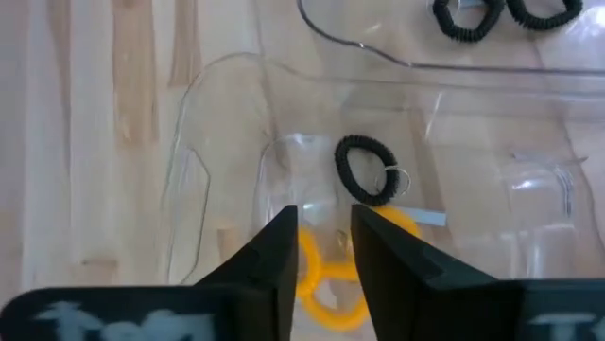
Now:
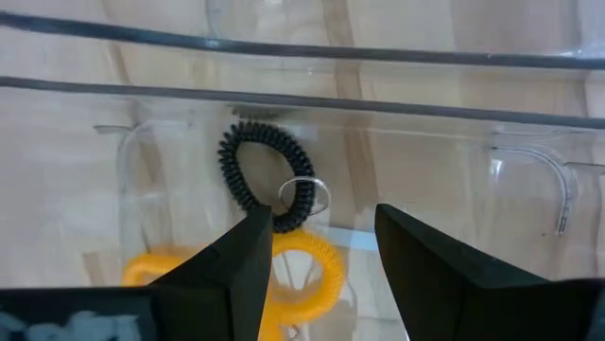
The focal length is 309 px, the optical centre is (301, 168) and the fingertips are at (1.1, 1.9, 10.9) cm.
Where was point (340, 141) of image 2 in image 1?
[416, 147]
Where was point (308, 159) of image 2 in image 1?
[395, 158]
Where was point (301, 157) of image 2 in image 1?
[390, 156]
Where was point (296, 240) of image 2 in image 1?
[386, 211]
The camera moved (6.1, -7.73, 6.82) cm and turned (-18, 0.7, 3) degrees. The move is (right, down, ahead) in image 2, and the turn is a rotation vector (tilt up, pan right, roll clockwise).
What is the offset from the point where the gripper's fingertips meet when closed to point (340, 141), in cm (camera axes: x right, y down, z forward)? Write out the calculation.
Match in image 1: (416, 147)
Lens distortion: small
Without the rotation = (416, 147) rotated by (18, -0.7, -3) degrees = (416, 38)
Disparity in y = 38 - 141 = -103 px
Pixels from centre = 38 - 168 = -130 px
Depth = (focal length * move down - pixels from centre * move ahead) / disparity = (309 * (-7.73) - (-130) * 6.82) / (-103) = (-2388.57 - (-886.6)) / (-103) = -1501.97 / (-103) = 14.6 cm
Right of the camera = (x - centre x) * depth / focal length = (340 - 301) * 14.6 / 309 = 1.8 cm
Down from the camera = (y - centre y) * depth / focal length = (141 - 168) * 14.6 / 309 = -1.3 cm
From the fingertips = (right, down, depth) - fingertips = (1.8, -1.3, 14.6) - (1.1, 1.9, 10.9) = (0.7, -3.2, 3.7) cm
Would the fingertips close on that exact spot? no
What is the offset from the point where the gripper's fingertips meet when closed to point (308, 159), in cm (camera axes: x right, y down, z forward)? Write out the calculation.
Match in image 1: (395, 158)
Lens distortion: small
Without the rotation = (395, 158) rotated by (18, -0.7, -3) degrees = (393, 51)
Disparity in y = 51 - 159 = -108 px
Pixels from centre = 51 - 168 = -117 px
Depth = (focal length * move down - pixels from centre * move ahead) / disparity = (309 * (-7.73) - (-117) * 6.82) / (-108) = (-2388.57 - (-797.94)) / (-108) = -1590.63 / (-108) = 14.7 cm
Right of the camera = (x - centre x) * depth / focal length = (308 - 301) * 14.7 / 309 = 0.3 cm
Down from the camera = (y - centre y) * depth / focal length = (159 - 168) * 14.7 / 309 = -0.4 cm
From the fingertips = (right, down, depth) - fingertips = (0.3, -0.4, 14.7) - (1.1, 1.9, 10.9) = (-0.8, -2.3, 3.8) cm
Would the fingertips close on that exact spot? no
